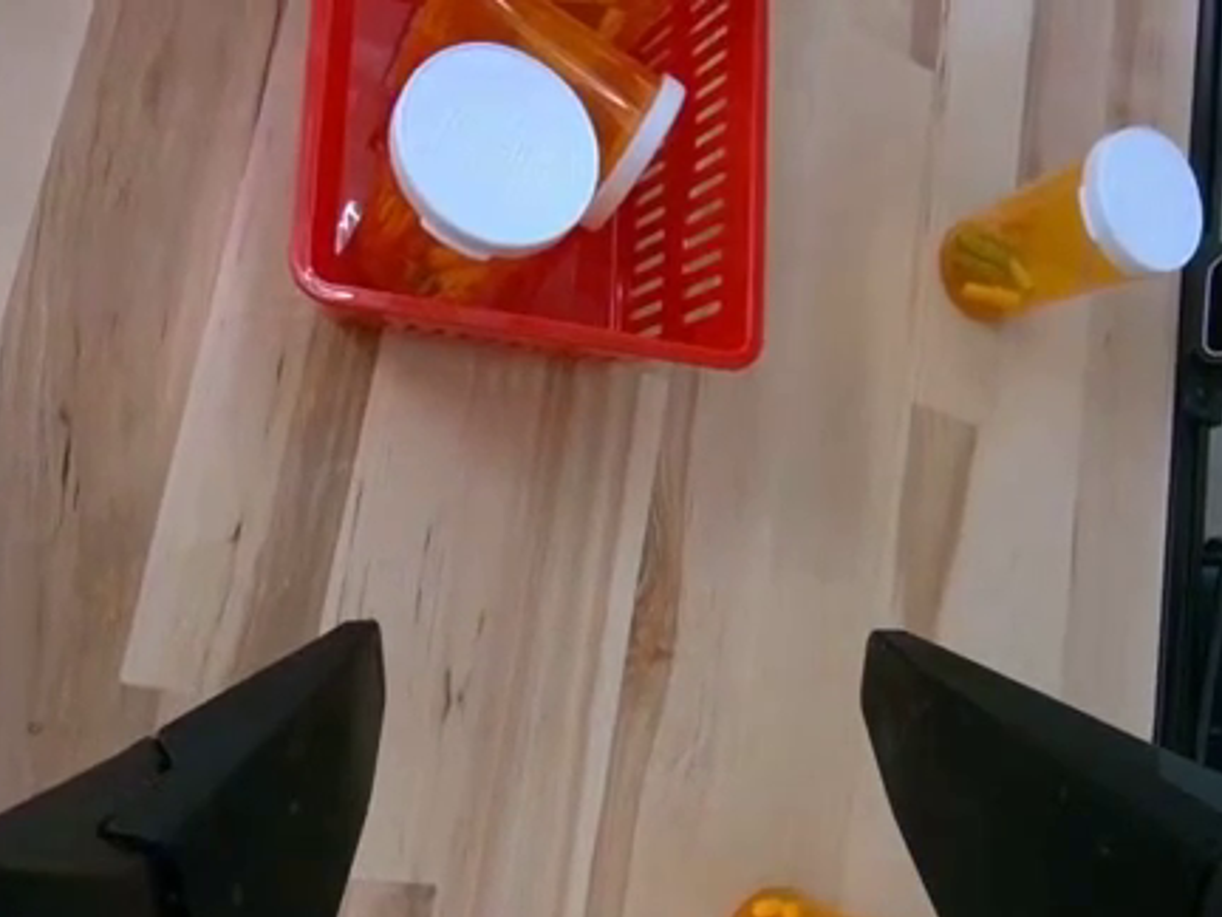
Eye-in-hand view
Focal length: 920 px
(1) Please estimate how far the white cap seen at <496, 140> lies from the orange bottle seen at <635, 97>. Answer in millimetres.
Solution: 58 millimetres
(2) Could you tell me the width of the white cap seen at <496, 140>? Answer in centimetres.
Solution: 4.5 centimetres
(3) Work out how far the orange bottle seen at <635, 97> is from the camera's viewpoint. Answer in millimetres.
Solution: 233 millimetres
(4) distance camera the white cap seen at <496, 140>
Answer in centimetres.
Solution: 19.3 centimetres
